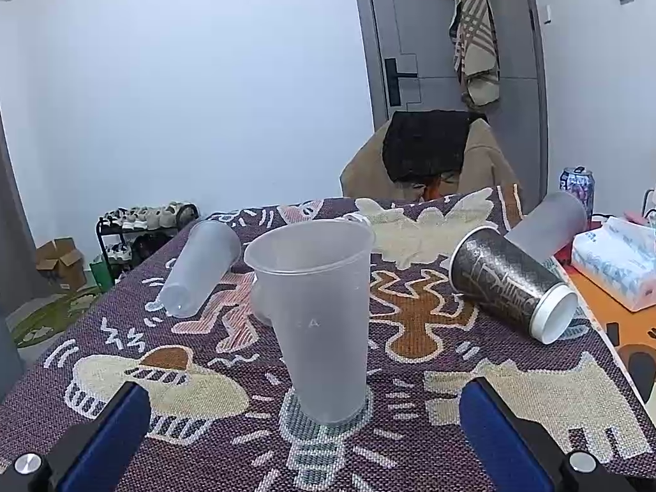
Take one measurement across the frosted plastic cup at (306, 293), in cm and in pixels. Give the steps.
Actual size ≈ 15.3 cm
Opposite edges: (301, 407), (310, 220)
Size in pixels = √((310 - 301)² + (407 - 220)²) = 187 px
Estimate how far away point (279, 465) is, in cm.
27.8
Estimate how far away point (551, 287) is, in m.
0.33
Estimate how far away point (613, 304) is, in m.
0.38
